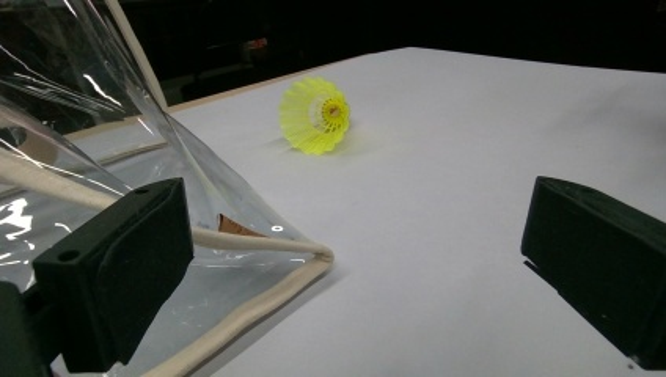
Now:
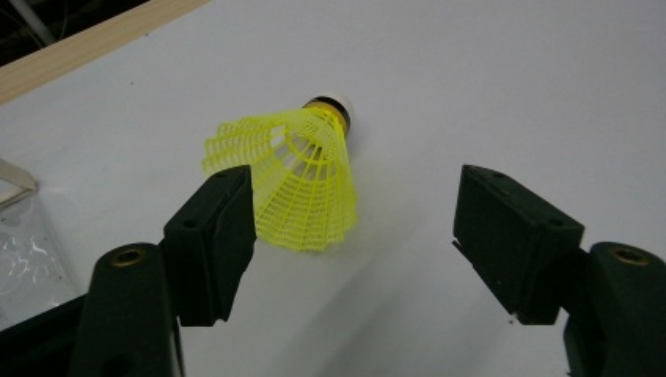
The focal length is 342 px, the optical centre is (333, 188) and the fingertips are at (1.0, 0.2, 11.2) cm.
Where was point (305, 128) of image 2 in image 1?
[322, 90]
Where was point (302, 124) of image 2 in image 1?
[321, 89]
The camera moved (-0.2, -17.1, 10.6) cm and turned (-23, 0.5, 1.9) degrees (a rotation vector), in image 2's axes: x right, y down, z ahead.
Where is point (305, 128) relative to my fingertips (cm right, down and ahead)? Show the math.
Same point in image 1: (322, 90)
Lens distortion: small
Corrected for the turn = (322, 90) rotated by (23, -0.5, -1.9) degrees = (309, -88)
Parallax in y = -88 - 128 = -216 px
Pixels from centre = -88 - 188 = -276 px
Depth = (focal length · move down - pixels from centre · move ahead) / parallax = (342 · (-17.1) - (-276) · 10.6) / (-216) = (-5848.2 - (-2925.6)) / (-216) = -2922.6 / (-216) = 13.5 cm
Right of the camera = (x - centre x) · depth / focal length = (305 - 333) · 13.5 / 342 = -1.1 cm
Down from the camera = (y - centre y) · depth / focal length = (128 - 188) · 13.5 / 342 = -2.4 cm
Offset = (right, down, depth) - fingertips = (-1.1, -2.4, 13.5) - (1.0, 0.2, 11.2) = (-2.1, -2.6, 2.3) cm
Between the fingers? no
